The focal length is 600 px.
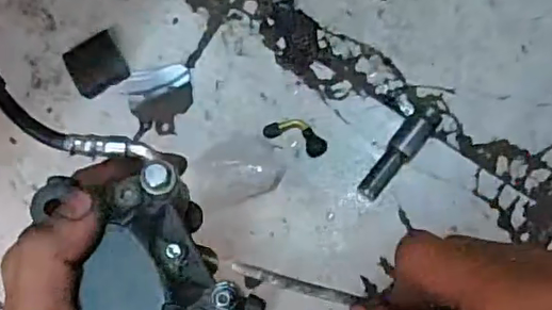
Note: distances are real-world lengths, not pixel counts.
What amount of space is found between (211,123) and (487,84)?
0.702 ft

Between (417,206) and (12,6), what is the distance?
36.6 centimetres

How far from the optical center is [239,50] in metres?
0.481

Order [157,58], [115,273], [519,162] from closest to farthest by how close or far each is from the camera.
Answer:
[115,273] → [519,162] → [157,58]

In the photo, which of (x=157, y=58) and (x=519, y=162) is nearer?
(x=519, y=162)

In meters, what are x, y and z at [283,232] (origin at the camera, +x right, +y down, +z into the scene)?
(0.006, 0.060, 0.454)

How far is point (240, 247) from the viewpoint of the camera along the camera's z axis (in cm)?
45.0

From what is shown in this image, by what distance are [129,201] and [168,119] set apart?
8.67 inches

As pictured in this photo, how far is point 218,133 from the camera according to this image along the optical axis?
1.547 feet

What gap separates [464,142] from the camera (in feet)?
1.475

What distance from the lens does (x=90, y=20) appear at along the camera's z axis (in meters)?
0.498

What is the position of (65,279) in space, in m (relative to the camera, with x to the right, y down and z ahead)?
(-0.083, 0.049, 0.234)

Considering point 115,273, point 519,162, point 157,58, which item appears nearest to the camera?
point 115,273

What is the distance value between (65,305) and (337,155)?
26.7 cm

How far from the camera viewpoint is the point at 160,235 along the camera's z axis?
0.258 meters

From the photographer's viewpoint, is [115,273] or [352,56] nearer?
[115,273]

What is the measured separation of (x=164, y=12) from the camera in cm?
49.3

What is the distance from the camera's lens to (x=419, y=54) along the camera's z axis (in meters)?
0.462

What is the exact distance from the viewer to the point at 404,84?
0.460m

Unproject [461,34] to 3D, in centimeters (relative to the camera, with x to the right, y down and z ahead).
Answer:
(14.3, -9.2, 46.0)

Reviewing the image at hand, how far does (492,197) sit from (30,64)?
381 mm

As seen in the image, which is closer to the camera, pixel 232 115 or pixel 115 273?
pixel 115 273

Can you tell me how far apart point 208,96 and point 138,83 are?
59mm
